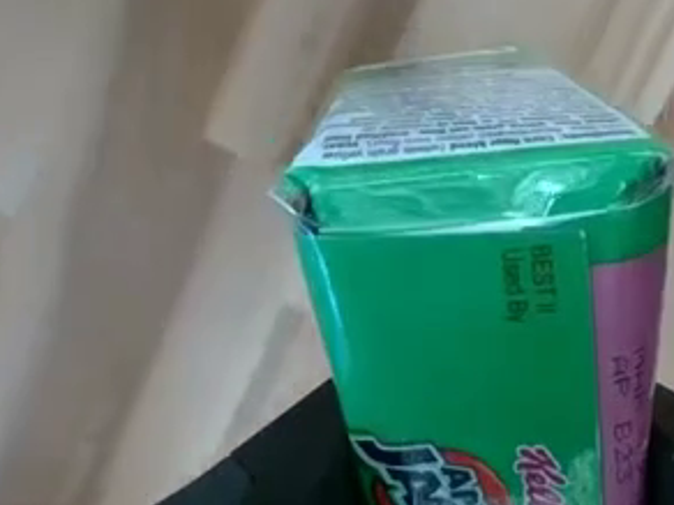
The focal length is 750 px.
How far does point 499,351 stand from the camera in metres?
0.071

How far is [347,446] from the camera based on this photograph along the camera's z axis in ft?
0.261

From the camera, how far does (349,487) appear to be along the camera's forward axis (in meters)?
0.081

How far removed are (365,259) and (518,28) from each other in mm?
188

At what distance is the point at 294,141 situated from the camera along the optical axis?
24.6 cm

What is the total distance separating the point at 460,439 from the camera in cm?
7.5

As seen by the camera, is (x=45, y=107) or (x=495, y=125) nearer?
(x=495, y=125)

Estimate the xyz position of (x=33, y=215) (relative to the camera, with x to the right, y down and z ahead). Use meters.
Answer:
(-0.096, -0.012, 0.254)

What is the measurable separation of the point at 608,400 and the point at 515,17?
0.188 m

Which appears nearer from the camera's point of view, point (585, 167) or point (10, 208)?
point (585, 167)

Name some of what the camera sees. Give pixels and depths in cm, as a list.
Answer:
- green cereal box [478,310]: 7.0 cm

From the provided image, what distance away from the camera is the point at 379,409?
7.5cm

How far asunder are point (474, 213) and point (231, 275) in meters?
0.196

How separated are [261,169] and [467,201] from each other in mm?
185

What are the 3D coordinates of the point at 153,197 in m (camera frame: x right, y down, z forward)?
(-0.058, -0.018, 0.251)

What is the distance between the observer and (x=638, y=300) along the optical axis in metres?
0.070

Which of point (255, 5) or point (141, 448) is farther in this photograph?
point (141, 448)

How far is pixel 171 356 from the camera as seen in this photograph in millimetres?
266
